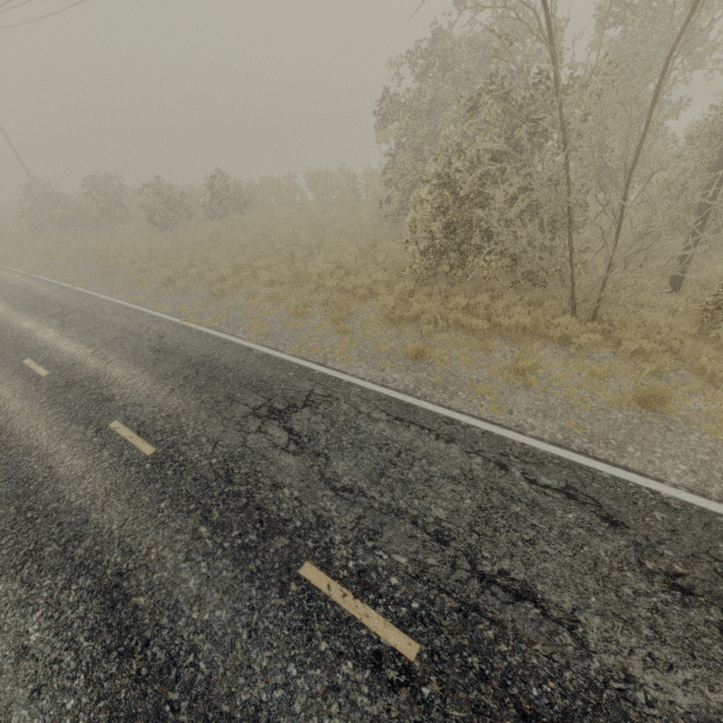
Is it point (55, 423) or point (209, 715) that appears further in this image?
point (55, 423)

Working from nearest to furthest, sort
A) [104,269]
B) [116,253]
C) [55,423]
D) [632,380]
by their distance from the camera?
[632,380]
[55,423]
[104,269]
[116,253]

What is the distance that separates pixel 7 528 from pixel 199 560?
394 cm

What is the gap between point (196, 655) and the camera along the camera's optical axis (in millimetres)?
4344

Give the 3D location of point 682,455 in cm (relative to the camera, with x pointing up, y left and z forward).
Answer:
(-149, -508, 571)

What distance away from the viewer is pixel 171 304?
533 inches

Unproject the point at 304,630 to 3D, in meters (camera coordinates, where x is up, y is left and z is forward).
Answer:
(-3.25, 0.69, 4.36)

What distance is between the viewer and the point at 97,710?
4105 millimetres

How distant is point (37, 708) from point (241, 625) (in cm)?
241

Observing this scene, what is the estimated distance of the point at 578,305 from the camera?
916 centimetres

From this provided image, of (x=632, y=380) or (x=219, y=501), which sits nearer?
(x=219, y=501)

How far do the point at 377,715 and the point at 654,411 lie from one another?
6383 mm

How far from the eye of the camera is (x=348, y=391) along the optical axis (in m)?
7.86

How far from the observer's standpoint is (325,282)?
1216 centimetres

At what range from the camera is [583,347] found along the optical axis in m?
7.70

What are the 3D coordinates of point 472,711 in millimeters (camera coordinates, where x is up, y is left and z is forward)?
(-3481, -1108, 3600)

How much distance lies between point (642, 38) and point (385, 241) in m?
9.83

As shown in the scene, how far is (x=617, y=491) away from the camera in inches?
206

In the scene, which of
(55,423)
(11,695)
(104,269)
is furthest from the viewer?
(104,269)

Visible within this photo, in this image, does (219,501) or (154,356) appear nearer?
(219,501)

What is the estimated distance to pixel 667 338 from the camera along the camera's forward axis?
7.65 metres

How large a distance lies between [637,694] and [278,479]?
505 centimetres
